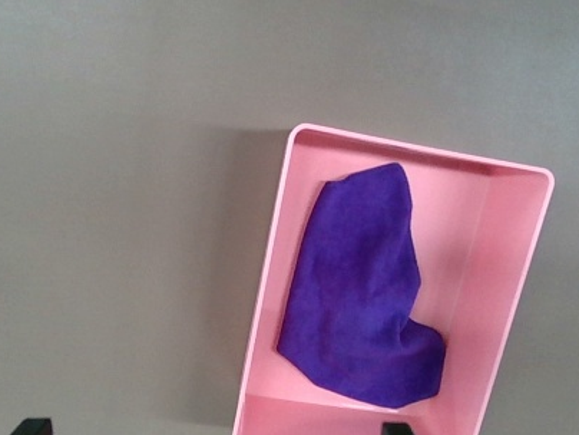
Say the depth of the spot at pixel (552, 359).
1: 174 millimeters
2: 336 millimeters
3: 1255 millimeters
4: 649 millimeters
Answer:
4
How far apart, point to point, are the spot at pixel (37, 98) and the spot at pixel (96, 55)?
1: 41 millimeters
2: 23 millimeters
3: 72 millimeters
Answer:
3
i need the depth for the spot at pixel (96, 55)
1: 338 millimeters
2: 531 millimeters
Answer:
2
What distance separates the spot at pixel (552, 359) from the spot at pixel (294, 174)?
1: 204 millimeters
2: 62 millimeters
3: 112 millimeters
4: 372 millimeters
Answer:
4
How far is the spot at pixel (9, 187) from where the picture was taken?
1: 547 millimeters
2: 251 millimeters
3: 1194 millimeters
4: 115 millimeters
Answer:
1
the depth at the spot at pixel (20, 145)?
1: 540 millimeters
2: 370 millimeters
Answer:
1
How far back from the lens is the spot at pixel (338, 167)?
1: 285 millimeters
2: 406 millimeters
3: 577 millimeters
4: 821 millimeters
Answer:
3
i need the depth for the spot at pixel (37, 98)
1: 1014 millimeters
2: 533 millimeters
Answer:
2
